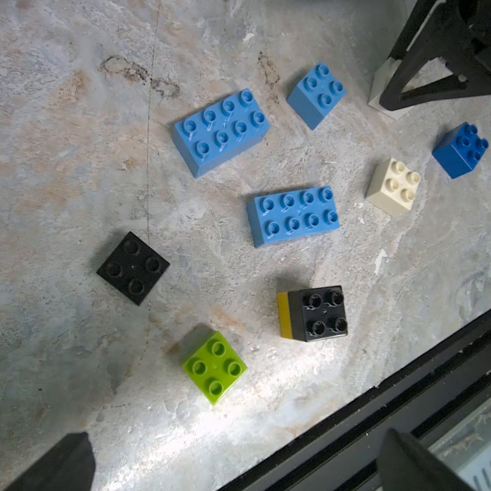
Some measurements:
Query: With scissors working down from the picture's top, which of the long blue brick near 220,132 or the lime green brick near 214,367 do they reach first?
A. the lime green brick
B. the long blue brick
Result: B. the long blue brick
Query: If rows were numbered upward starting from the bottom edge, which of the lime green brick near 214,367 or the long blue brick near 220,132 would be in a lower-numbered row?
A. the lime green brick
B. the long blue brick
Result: A. the lime green brick
